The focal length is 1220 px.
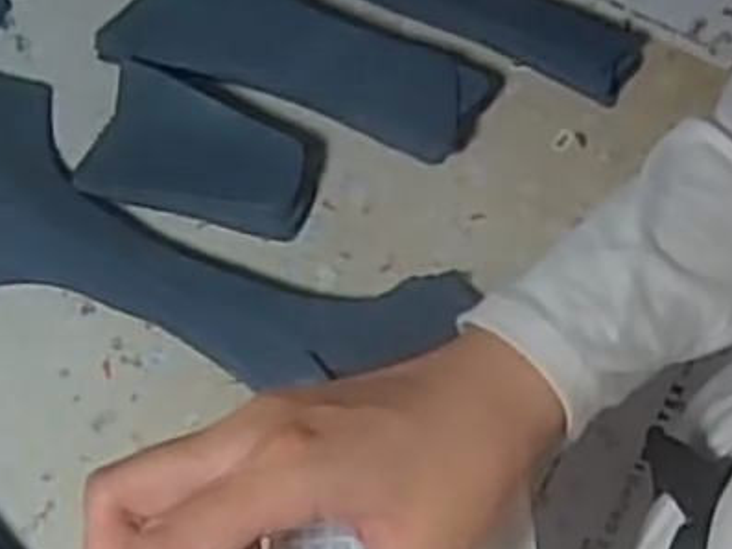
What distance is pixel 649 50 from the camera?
1.769ft

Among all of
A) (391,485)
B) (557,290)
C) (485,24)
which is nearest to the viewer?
(391,485)

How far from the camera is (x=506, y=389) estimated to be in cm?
32.8

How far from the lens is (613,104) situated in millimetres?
536

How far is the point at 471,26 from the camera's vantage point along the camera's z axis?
53.8cm

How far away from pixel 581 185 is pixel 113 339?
8.28 inches

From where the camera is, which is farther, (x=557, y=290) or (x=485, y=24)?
(x=485, y=24)

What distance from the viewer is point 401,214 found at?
0.527 metres

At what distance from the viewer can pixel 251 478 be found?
0.307 metres

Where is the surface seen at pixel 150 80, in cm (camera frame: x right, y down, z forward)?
(-9.3, -8.4, 53.0)

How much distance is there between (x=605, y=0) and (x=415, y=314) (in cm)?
17.3

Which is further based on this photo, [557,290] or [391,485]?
[557,290]

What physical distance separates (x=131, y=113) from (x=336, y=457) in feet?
0.856

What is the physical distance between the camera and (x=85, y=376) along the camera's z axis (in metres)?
0.515

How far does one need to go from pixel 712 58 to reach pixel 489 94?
0.105m

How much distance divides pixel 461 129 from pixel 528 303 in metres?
0.193

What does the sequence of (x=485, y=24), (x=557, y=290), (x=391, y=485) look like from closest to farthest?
(x=391, y=485) → (x=557, y=290) → (x=485, y=24)

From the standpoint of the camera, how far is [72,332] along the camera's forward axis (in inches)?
20.43

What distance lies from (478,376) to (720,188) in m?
0.098

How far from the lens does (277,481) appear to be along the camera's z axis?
0.307 m

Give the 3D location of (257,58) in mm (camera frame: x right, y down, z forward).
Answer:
(-47, -95, 533)

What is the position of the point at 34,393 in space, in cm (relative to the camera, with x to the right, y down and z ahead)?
(-13.7, 4.9, 51.5)
